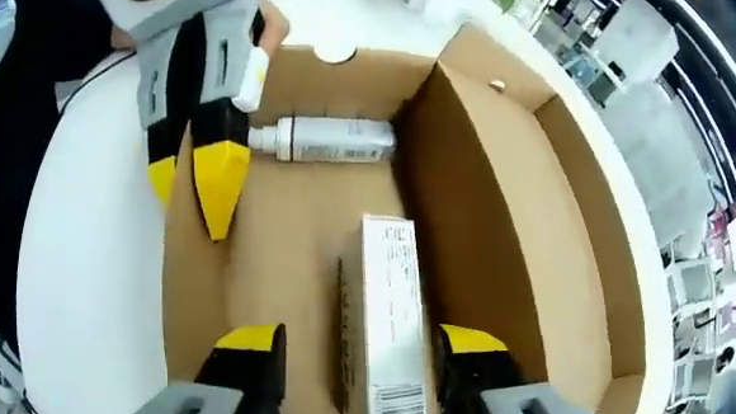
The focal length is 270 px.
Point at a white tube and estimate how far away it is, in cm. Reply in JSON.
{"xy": [297, 139], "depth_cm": 19.0}
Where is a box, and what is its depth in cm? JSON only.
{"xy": [385, 368], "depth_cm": 10.4}
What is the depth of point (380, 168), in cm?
22.1
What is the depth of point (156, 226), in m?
0.169
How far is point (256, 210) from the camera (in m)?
0.186
